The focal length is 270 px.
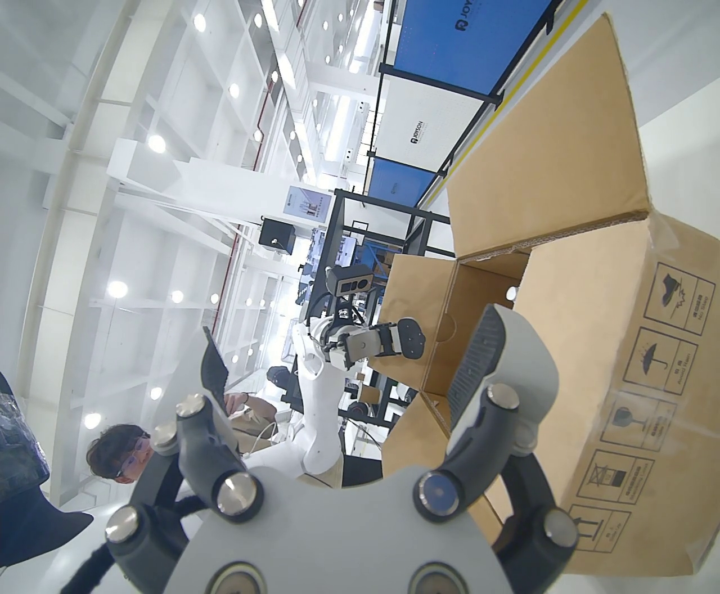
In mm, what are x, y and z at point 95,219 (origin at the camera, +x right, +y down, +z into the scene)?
(-2589, -773, 2599)

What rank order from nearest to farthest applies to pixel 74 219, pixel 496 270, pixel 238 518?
1. pixel 238 518
2. pixel 496 270
3. pixel 74 219

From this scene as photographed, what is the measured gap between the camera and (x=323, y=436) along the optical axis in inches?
20.76

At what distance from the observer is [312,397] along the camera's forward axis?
1.658 feet

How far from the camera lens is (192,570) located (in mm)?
46

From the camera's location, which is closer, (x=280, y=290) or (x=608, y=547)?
(x=608, y=547)

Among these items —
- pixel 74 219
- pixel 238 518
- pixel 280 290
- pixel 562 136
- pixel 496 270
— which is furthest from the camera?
pixel 280 290

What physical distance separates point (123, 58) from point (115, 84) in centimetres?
30.6

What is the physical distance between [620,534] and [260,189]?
396.1cm

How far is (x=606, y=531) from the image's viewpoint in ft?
0.45

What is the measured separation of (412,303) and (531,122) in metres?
0.30

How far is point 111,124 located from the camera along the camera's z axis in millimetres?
2563

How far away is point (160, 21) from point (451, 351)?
4.25 meters

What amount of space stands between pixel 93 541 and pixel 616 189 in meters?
0.62

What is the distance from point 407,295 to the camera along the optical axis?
1.562 ft

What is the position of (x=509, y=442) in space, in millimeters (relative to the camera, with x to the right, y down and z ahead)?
(40, 37, 67)

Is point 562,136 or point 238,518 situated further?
point 562,136

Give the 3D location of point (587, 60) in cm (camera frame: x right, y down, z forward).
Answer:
(15.0, -15.0, 15.1)

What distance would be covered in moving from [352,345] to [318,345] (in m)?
0.10

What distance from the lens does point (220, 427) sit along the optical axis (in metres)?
0.08

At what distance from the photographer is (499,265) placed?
1.265ft

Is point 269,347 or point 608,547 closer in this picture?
point 608,547

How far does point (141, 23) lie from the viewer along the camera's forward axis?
251.8cm
